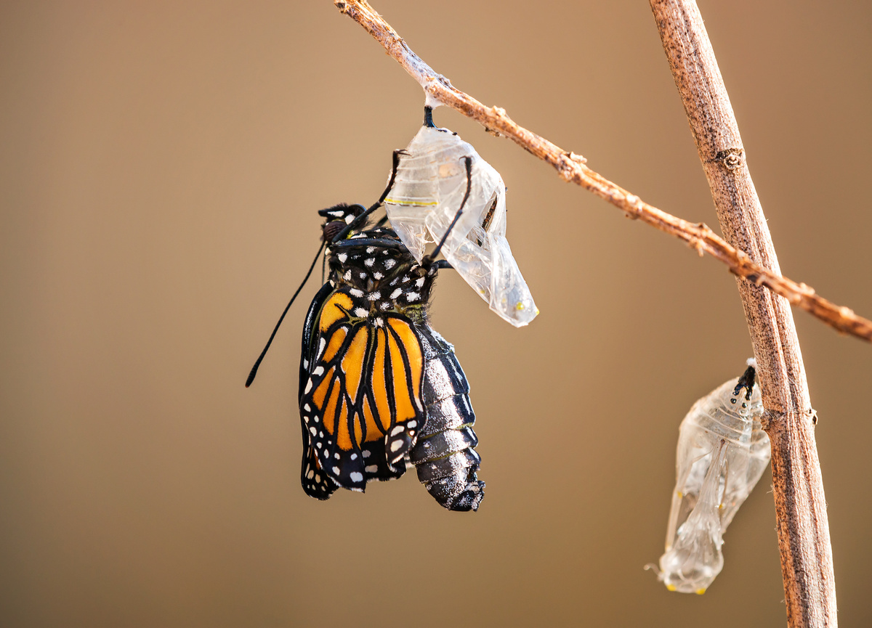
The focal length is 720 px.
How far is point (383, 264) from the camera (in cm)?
7.6
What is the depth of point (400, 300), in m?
0.078
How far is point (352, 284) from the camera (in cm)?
7.8
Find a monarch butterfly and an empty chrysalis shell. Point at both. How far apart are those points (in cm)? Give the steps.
Monarch butterfly: pixel (380, 374), depth ≈ 7.9 cm
Empty chrysalis shell: pixel (712, 480), depth ≈ 8.5 cm
Difference in the image plane ≈ 4.1 cm
Depth difference = 8.5 − 7.9 = 0.6 cm
Straight-line distance = √(difference in the image plane² + depth difference²) = √(4.1² + 0.6²) = 4.1 cm
